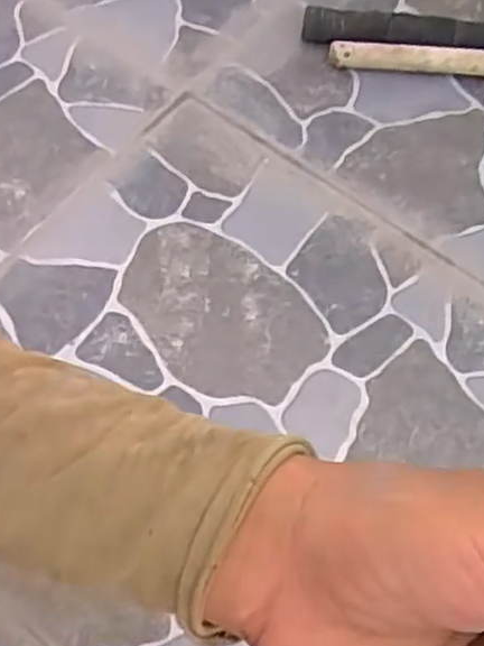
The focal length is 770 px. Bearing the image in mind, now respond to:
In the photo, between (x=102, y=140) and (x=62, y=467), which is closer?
(x=62, y=467)

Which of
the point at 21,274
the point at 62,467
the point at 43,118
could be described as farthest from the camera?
the point at 43,118

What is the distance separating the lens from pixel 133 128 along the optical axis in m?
0.659

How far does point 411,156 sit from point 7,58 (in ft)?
1.211

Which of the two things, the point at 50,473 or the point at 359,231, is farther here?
the point at 359,231

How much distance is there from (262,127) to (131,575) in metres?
0.490

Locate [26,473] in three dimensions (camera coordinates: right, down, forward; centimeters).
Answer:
(-7.2, 5.0, 25.6)

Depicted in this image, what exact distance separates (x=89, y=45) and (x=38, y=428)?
1.716 feet

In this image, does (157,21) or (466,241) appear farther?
(157,21)

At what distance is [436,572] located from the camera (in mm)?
199

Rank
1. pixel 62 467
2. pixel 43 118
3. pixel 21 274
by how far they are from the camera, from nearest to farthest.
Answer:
pixel 62 467 < pixel 21 274 < pixel 43 118

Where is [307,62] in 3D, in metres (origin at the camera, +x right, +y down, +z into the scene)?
(0.059, -0.237, 0.701)

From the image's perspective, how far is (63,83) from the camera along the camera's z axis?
67.8 centimetres

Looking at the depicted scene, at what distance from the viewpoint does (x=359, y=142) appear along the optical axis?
0.670 metres

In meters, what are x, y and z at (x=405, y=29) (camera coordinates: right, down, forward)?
(0.147, -0.266, 0.699)

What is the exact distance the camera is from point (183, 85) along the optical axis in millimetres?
679

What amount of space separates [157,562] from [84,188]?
450 mm

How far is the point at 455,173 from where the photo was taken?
2.168 ft

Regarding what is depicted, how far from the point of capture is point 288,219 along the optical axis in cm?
62.6

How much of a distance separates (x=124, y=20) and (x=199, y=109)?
0.126 m

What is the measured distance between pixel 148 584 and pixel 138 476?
0.033 m

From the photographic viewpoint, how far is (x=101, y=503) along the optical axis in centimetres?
24.2

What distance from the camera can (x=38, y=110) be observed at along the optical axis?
0.664m
